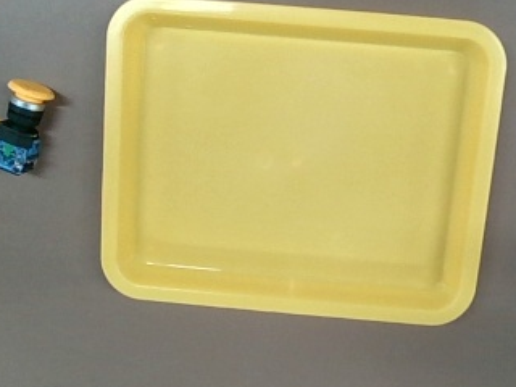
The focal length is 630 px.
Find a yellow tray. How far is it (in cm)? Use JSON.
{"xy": [305, 300], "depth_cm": 56.0}
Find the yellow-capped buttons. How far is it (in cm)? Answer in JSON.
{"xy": [18, 124], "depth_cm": 54.4}
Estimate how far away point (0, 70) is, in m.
0.561
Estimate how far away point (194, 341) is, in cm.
59.7
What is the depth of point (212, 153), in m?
0.566
